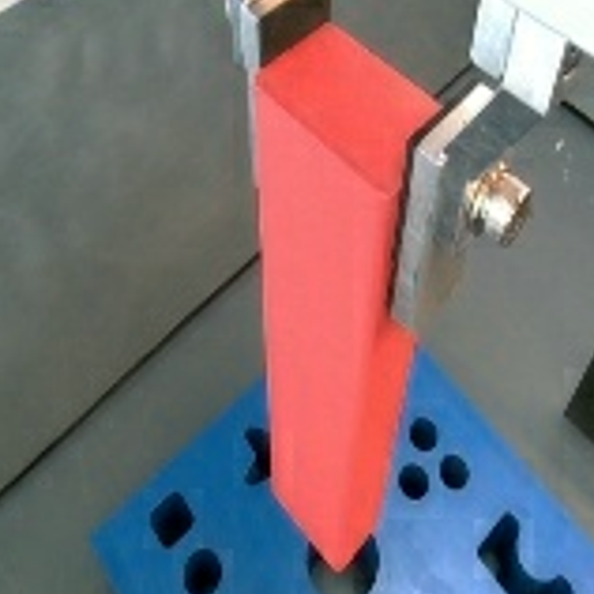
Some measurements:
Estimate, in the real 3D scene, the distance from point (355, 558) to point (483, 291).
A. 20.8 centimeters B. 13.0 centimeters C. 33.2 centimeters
A
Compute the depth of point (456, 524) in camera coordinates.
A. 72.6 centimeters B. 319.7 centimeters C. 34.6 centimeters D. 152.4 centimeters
C
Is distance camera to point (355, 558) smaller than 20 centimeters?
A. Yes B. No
B
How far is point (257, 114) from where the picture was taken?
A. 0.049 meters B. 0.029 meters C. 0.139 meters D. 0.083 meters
C
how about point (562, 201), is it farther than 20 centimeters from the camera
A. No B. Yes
B
